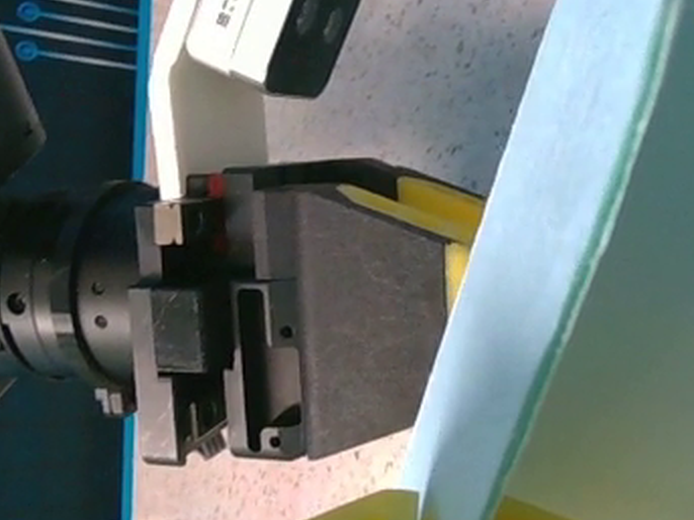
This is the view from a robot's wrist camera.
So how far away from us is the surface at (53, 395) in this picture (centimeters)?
The z-distance from the camera to the surface at (53, 395) is 73.1 centimeters.
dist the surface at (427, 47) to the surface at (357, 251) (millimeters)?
The straight-line distance between the surface at (427, 47) and the surface at (357, 251) is 172 millimeters.
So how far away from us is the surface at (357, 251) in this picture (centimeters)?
The z-distance from the camera to the surface at (357, 251) is 16.8 centimeters.
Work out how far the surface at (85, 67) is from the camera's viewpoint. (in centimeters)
The z-distance from the camera to the surface at (85, 67) is 76.4 centimeters.
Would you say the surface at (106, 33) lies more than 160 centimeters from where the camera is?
no
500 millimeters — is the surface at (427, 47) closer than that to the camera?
yes
